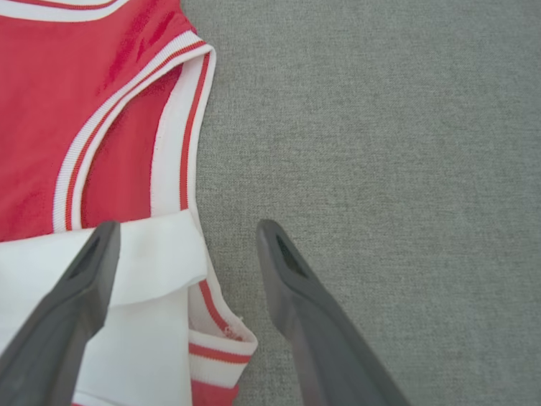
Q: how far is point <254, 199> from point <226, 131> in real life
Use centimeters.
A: 3.7 centimeters
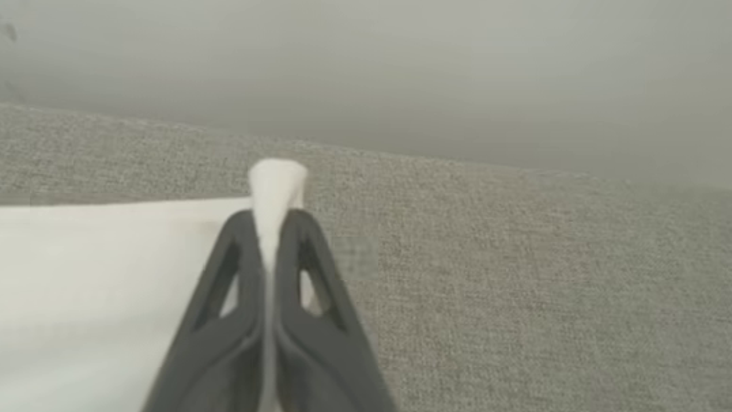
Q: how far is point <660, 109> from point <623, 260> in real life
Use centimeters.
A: 15.6 centimeters
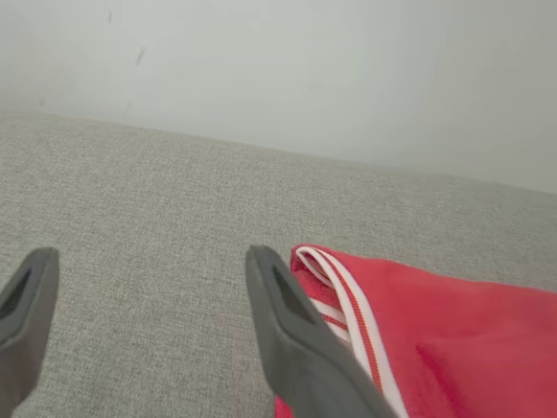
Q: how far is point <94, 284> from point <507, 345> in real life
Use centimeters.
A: 15.8 centimeters
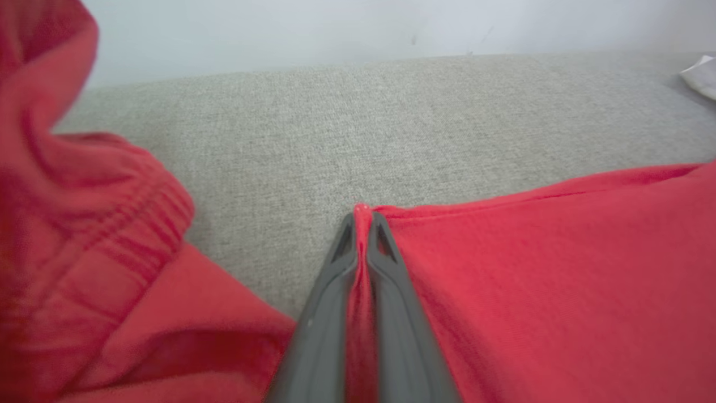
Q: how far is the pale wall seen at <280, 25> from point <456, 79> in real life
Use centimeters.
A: 21.2 centimeters
